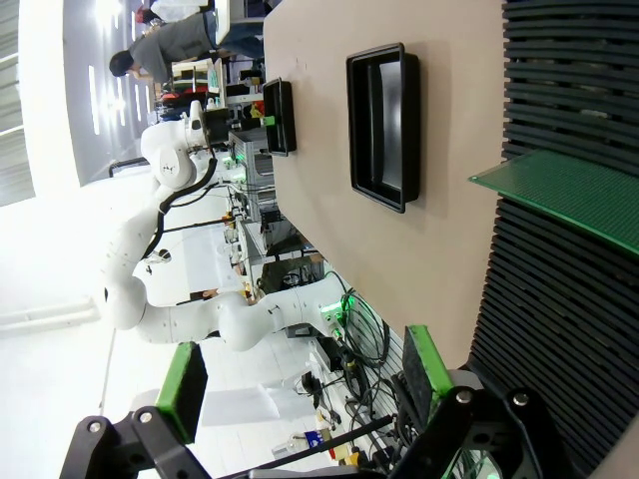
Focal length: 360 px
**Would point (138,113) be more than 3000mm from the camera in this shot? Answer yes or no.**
yes

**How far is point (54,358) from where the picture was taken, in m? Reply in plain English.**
Measured from the camera, point (54,358) is 3.117m away.

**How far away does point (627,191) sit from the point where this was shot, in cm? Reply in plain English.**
In camera coordinates, point (627,191) has a depth of 14.1cm.

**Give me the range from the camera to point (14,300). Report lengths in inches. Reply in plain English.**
The range from the camera to point (14,300) is 130.9in.

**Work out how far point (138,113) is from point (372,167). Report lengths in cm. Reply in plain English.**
The real-world distance between point (138,113) and point (372,167) is approximately 764.0cm.

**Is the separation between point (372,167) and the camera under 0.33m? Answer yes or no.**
no

